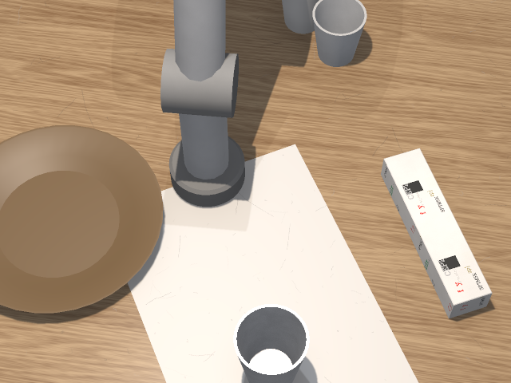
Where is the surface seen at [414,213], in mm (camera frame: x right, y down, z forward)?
(181, 25, 1205)

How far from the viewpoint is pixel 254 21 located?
1.397 meters

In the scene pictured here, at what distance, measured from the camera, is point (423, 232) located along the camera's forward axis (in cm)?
119.3

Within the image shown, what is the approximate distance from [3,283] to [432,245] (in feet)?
1.578

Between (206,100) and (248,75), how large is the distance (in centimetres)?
27.4

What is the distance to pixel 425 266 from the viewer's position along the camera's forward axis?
1205mm

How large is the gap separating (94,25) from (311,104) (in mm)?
310

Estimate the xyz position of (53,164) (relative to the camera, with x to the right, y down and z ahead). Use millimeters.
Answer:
(-243, -32, 1276)

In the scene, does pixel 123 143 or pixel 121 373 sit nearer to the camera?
pixel 121 373

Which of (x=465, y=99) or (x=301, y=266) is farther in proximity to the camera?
(x=465, y=99)

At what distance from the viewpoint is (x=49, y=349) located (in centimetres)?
116.1

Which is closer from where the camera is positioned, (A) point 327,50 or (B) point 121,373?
(B) point 121,373

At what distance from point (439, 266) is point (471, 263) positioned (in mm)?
36

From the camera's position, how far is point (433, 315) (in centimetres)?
118.1

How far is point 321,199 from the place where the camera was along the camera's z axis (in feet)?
4.126

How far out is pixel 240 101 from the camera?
133.1 cm

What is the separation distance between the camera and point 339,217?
1.245 meters
